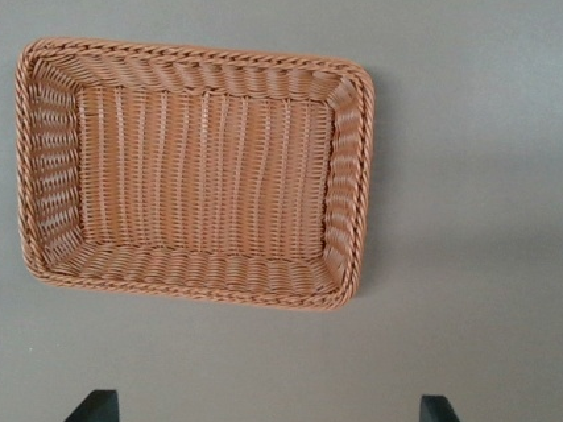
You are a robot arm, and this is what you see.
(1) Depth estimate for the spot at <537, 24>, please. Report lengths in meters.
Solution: 0.515 meters
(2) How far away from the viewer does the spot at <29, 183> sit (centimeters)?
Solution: 52.1 centimeters
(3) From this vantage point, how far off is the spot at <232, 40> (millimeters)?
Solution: 540 millimeters
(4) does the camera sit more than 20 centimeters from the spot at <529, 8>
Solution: yes
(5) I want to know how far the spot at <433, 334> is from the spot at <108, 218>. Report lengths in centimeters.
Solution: 38.7 centimeters
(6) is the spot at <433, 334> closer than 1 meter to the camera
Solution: yes
